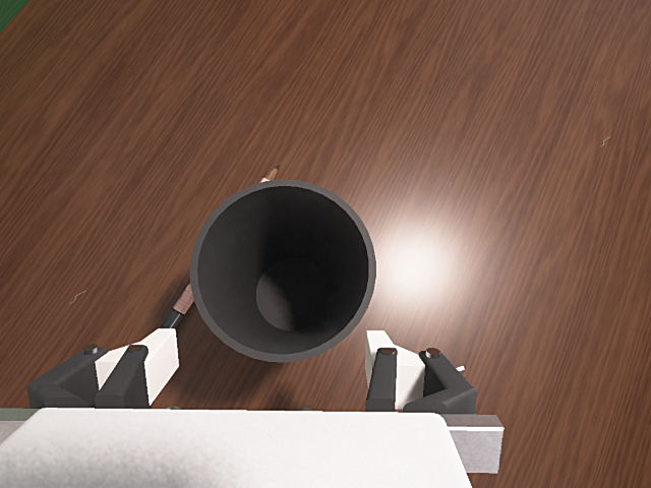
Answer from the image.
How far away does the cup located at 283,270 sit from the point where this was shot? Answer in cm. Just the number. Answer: 25.5
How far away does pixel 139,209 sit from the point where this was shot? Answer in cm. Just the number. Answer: 26.5
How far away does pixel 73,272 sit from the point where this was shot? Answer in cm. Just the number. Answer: 25.3
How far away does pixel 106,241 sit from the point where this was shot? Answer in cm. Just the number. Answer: 25.9
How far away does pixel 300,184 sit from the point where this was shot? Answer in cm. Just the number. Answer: 16.8
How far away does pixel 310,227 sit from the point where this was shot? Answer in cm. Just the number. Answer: 20.4
